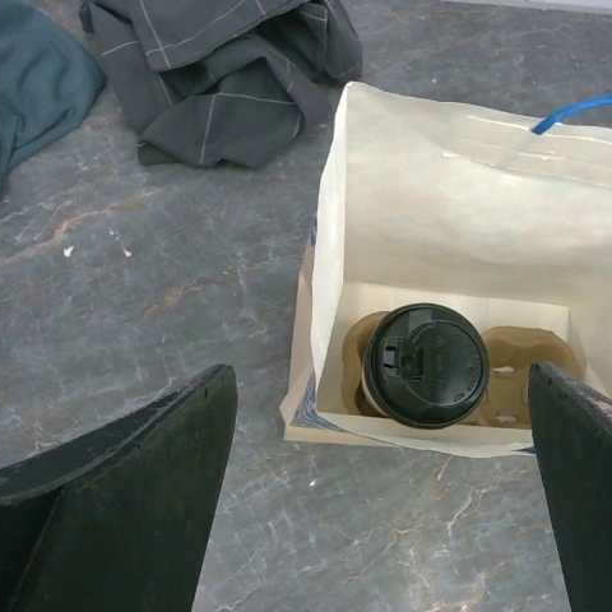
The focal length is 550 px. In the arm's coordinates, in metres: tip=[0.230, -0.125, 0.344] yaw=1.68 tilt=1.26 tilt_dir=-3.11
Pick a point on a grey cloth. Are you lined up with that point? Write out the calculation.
Grey cloth: pixel (218, 64)
Where the gripper would land if it went straight down: (290, 475)
Error right in the image ≈ -0.087 m
Error up in the image ≈ 0.344 m
Image right, in the arm's axes = (cos(yaw), sin(yaw)) = (cos(1.68), sin(1.68)) = (-0.109, 0.994)
Image up, in the arm's axes = (-sin(yaw), cos(yaw)) = (-0.994, -0.109)
Move = error right · image right + error up · image up = -0.087 · (-0.109, 0.994) + 0.344 · (-0.994, -0.109) = (-0.332, -0.124) m
New position = tip + move = (0.230, -0.125) + (-0.332, -0.124) = (-0.102, -0.249) m
Distance to move = √((-0.332)² + (-0.124)²) = 0.354 m
Lined up (within 0.02 m)? 0.354 ≥ 0.02, so no
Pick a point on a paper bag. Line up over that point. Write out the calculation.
Paper bag: pixel (552, 232)
Where the gripper would land if it went straight down: (290, 475)
Error right in the image ≈ 0.161 m
Error up in the image ≈ 0.150 m
Image right, in the arm's axes = (cos(yaw), sin(yaw)) = (cos(1.68), sin(1.68)) = (-0.109, 0.994)
Image up, in the arm's axes = (-sin(yaw), cos(yaw)) = (-0.994, -0.109)
Move = error right · image right + error up · image up = 0.161 · (-0.109, 0.994) + 0.150 · (-0.994, -0.109) = (-0.167, 0.144) m
New position = tip + move = (0.230, -0.125) + (-0.167, 0.144) = (0.063, 0.019) m
Distance to move = √((-0.167)² + 0.144²) = 0.221 m
Lined up already (within 0.02 m)? 0.221 ≥ 0.02, so no
